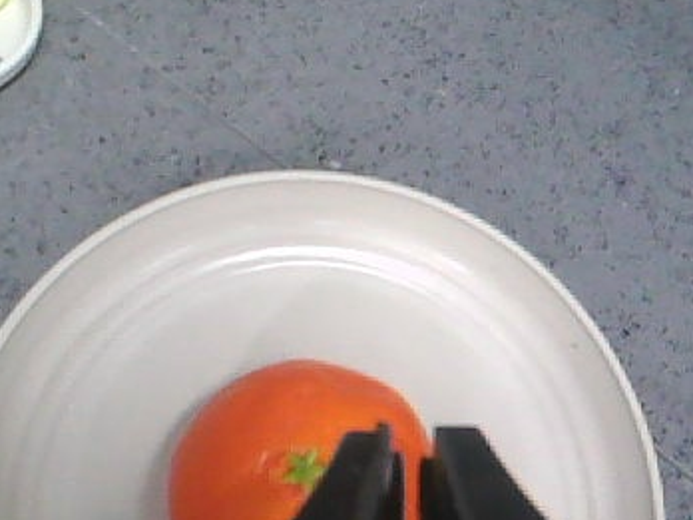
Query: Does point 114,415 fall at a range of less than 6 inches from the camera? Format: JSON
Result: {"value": false}
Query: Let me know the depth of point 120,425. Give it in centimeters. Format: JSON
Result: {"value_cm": 29.1}
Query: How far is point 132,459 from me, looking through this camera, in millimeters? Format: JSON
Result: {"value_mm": 287}
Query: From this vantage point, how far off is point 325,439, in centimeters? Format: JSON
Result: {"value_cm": 23.9}
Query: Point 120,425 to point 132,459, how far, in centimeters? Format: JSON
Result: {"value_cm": 1.1}
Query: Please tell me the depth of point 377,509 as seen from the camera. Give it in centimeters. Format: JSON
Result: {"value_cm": 10.2}
